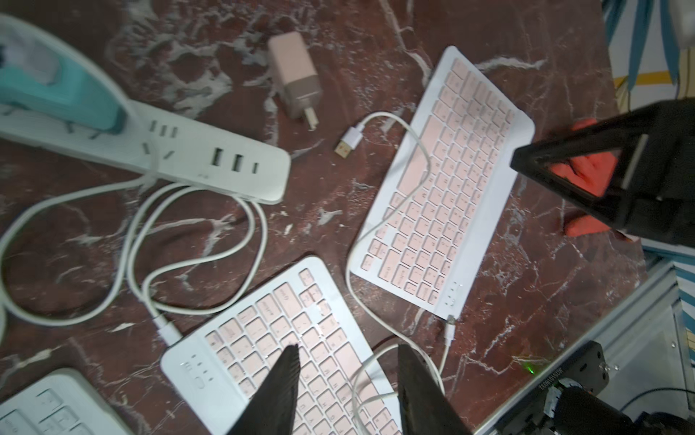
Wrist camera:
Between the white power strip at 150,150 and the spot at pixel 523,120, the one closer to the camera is the white power strip at 150,150.
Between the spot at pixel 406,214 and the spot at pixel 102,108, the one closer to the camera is the spot at pixel 102,108.
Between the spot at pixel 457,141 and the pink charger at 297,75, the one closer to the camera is the pink charger at 297,75.
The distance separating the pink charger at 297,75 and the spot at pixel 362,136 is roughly 0.084 meters.
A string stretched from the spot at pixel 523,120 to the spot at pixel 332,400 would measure 0.364 meters.
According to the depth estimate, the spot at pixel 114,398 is 0.191 meters from the camera.
